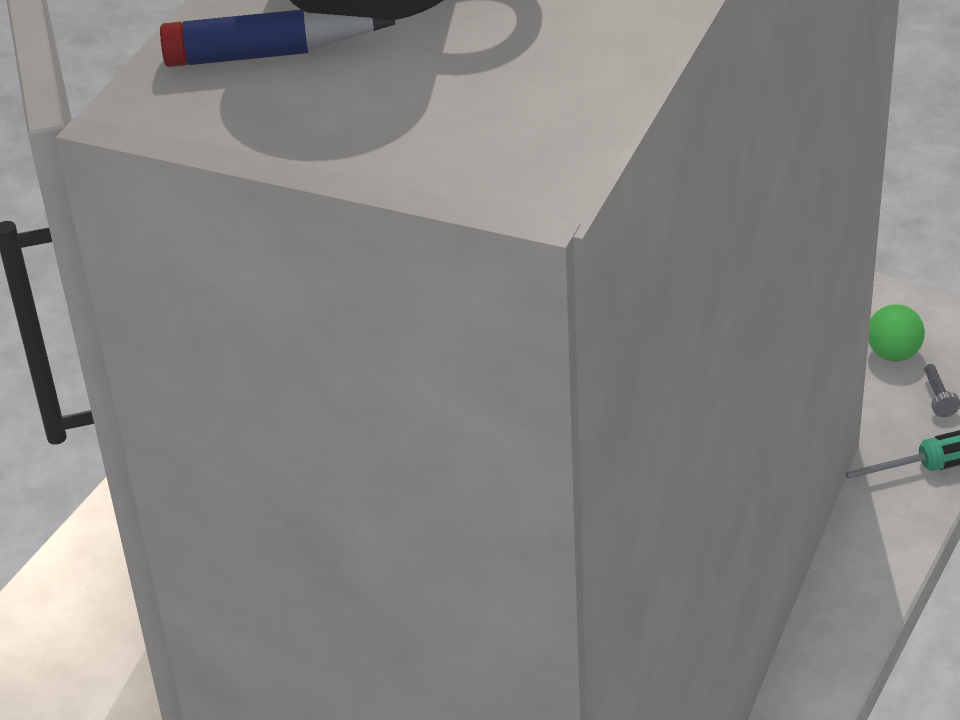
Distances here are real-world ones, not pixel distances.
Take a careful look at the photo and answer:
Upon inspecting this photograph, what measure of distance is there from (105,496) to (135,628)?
12.4cm

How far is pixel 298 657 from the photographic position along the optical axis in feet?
3.19

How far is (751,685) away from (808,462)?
0.446 feet

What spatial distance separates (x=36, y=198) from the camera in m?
3.12

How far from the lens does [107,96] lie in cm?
83.5

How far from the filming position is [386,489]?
0.87 metres

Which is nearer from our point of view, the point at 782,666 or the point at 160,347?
the point at 160,347

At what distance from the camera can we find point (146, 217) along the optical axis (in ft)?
2.71

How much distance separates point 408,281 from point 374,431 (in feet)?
0.28

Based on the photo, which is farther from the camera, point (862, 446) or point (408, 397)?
point (862, 446)

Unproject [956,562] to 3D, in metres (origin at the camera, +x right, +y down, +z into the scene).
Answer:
(0.551, 0.234, 2.503)

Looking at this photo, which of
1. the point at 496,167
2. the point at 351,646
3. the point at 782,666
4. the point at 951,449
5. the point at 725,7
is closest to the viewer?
the point at 496,167

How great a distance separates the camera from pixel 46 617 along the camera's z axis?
4.523 feet

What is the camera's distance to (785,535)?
1.27 m

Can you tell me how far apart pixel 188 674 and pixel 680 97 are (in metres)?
0.38

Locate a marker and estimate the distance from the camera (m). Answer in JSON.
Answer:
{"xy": [258, 36], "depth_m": 0.838}

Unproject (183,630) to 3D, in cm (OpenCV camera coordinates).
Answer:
(-13.6, 12.4, 99.4)

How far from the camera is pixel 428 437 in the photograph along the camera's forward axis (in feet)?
2.76
